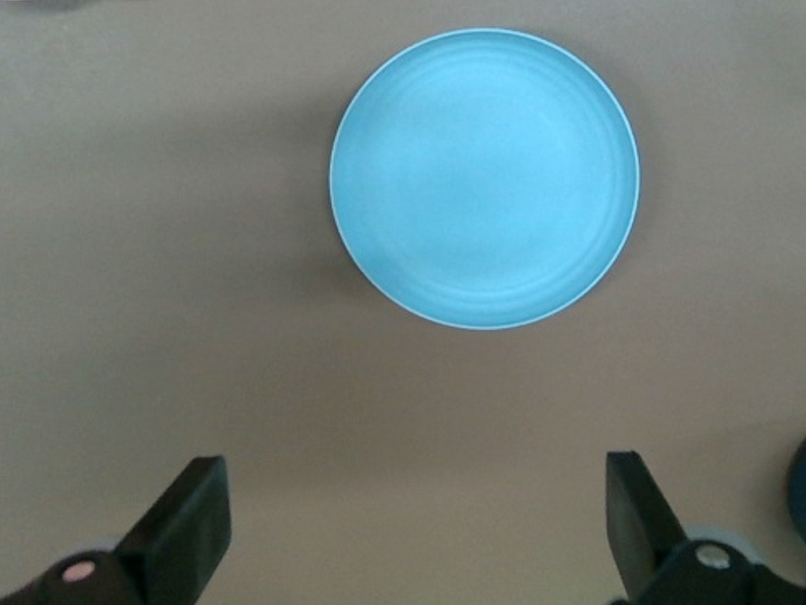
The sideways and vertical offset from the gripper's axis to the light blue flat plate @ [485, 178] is 1.1 inches right and 2.4 inches up.
